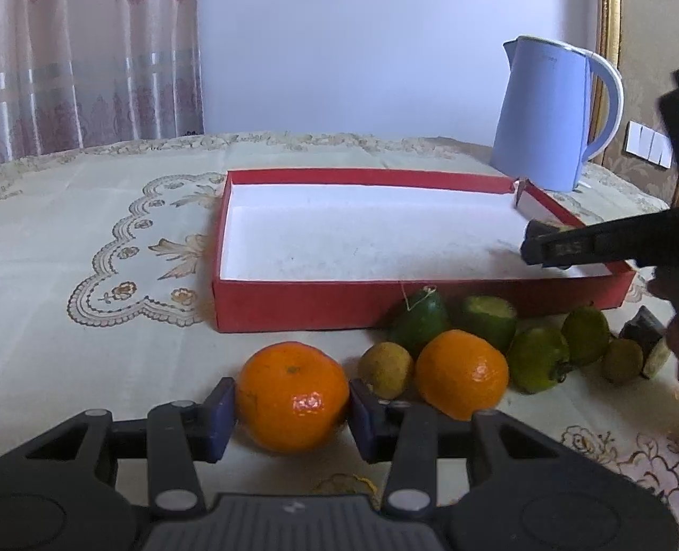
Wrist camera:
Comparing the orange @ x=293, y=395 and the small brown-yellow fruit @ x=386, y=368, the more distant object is the small brown-yellow fruit.
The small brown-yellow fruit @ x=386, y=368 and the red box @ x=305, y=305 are 5.6 cm apart.
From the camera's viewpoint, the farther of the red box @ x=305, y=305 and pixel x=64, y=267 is pixel x=64, y=267.
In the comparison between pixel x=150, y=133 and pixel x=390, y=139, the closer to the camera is pixel x=390, y=139.
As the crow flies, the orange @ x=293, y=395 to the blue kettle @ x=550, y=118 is 57.1 cm.
